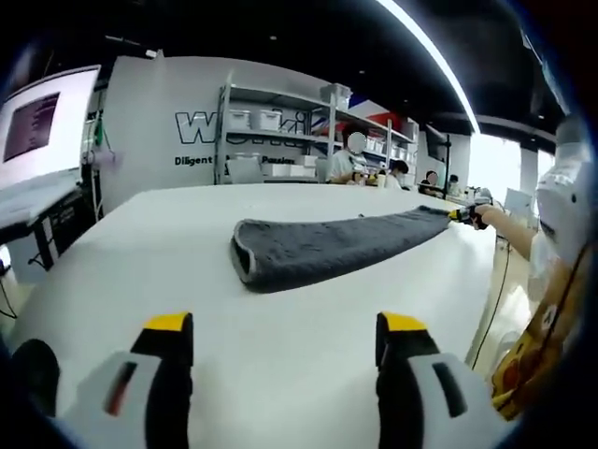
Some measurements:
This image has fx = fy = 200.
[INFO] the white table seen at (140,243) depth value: 0.28 metres
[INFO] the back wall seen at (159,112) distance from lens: 1.81 metres
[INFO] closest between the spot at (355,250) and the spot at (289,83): the spot at (355,250)
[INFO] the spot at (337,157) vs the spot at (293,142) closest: the spot at (337,157)
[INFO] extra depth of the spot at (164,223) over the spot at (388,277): 0.16 metres
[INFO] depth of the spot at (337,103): 2.54 metres
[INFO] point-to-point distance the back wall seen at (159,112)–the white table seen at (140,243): 2.59 metres
